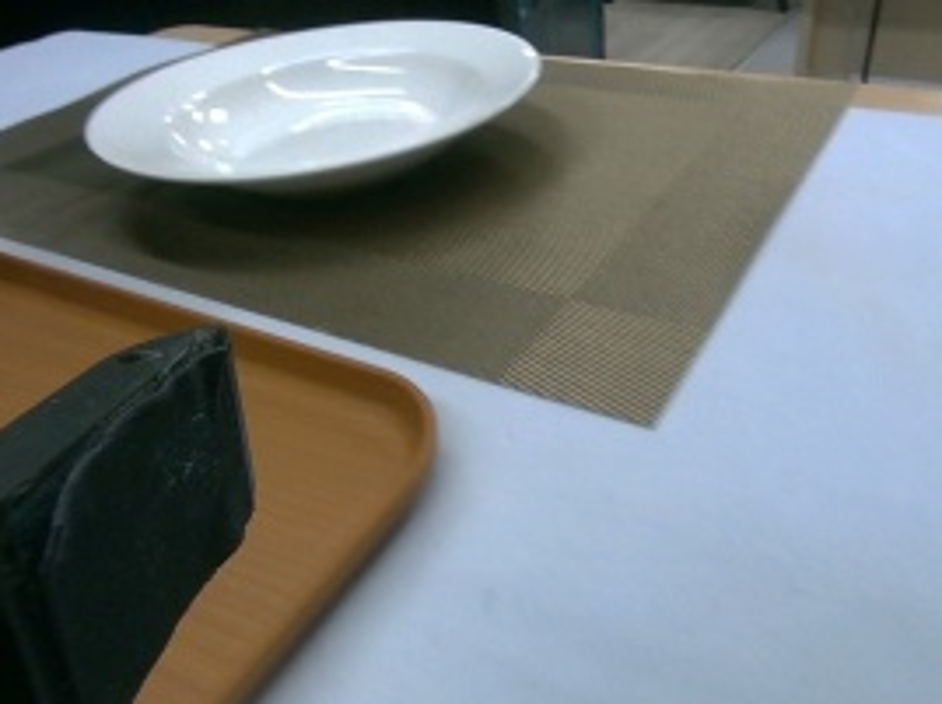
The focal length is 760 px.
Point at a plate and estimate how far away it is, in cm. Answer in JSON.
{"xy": [320, 103], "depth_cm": 42.5}
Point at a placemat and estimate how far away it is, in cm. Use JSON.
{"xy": [600, 208], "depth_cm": 32.8}
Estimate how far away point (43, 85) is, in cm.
52.6
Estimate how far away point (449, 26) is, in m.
0.434
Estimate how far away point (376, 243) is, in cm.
31.6
